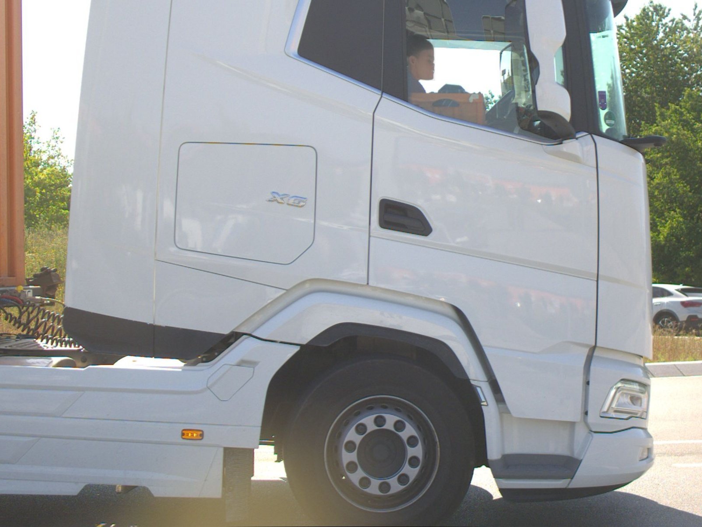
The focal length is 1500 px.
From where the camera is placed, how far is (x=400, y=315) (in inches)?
297

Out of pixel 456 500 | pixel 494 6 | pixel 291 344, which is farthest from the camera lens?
pixel 456 500

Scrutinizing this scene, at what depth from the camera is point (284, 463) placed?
764 cm

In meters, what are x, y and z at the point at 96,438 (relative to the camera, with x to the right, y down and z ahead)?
(-1.29, 0.88, 7.65)

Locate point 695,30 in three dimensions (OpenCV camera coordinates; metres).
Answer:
(17.08, -11.44, 74.49)

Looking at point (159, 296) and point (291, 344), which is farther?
point (291, 344)

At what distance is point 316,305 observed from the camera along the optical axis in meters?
7.67

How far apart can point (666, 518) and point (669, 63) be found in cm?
6654

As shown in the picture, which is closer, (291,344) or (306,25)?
(306,25)

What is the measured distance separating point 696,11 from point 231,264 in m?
69.8

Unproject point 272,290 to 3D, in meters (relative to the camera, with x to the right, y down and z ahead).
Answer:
(-0.40, 0.14, 7.72)

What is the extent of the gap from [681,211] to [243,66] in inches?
1838

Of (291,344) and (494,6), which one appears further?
(291,344)

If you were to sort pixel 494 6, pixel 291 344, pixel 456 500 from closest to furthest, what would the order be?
pixel 494 6 < pixel 291 344 < pixel 456 500

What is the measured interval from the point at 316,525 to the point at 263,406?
66cm

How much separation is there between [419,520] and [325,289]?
1650 millimetres

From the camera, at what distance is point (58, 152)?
7.64 meters

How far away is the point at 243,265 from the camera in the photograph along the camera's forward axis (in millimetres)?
7596

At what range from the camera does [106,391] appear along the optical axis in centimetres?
764

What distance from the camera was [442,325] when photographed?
757 centimetres

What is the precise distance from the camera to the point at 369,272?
24.8ft

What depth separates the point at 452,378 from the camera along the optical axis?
7.58 m

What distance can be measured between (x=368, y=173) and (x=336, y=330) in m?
0.80
